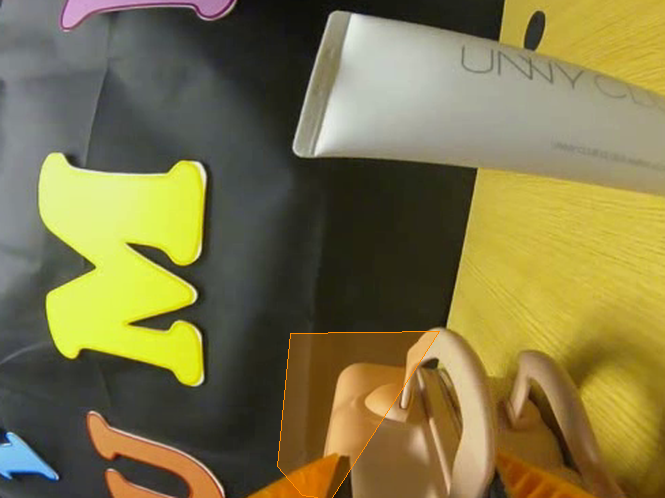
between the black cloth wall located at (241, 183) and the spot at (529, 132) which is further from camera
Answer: black cloth wall located at (241, 183)
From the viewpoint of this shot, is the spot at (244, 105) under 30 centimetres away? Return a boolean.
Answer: False
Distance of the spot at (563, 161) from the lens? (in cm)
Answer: 12
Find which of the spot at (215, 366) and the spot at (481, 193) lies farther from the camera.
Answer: spot at (215, 366)
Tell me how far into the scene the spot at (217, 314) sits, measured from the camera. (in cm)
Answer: 56
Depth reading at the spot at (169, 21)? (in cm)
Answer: 49
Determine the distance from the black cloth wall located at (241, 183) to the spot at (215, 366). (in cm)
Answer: 29
